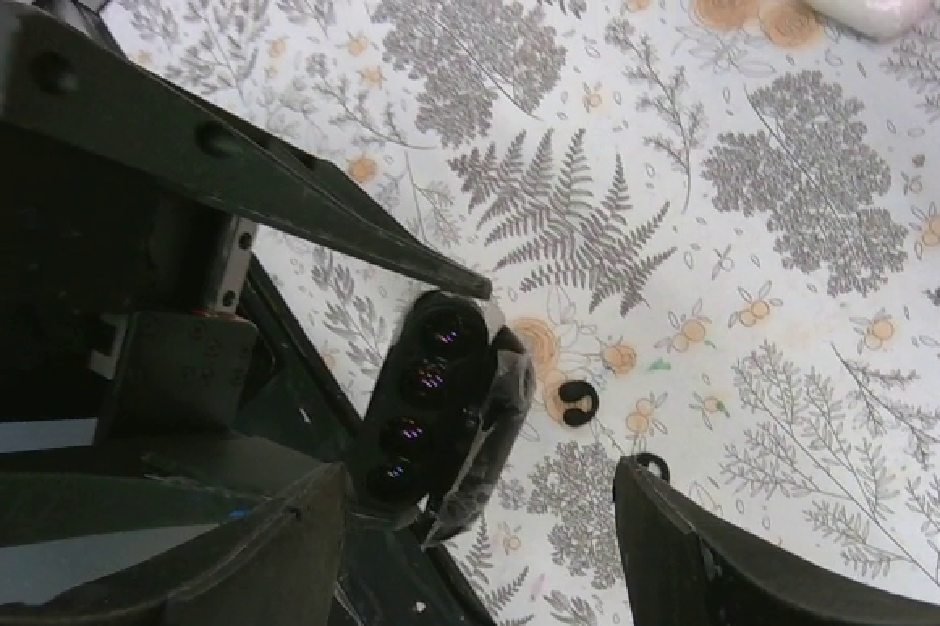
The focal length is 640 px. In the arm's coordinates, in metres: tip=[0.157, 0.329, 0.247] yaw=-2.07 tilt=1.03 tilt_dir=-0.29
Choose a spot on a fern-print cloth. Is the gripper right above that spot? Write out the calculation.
Fern-print cloth: pixel (728, 206)
Spot straight below the gripper: (615, 477)
Gap right in the image ~ 0.068 m
Gap up in the image ~ 0.152 m
Image right, in the arm's axes = (cos(yaw), sin(yaw)) = (cos(-2.07), sin(-2.07)) = (-0.479, -0.878)
Image up, in the arm's axes = (-sin(yaw), cos(yaw)) = (0.878, -0.479)
Move = gap right * image right + gap up * image up = 0.068 * (-0.479, -0.878) + 0.152 * (0.878, -0.479) = (0.101, -0.133) m
Goal = tip + move = (0.157, 0.329) + (0.101, -0.133) = (0.258, 0.196) m
Length of the move = sqrt(0.101**2 + (-0.133)**2) = 0.167 m
Lined up (within 0.02 m)? 0.167 >= 0.02, so no
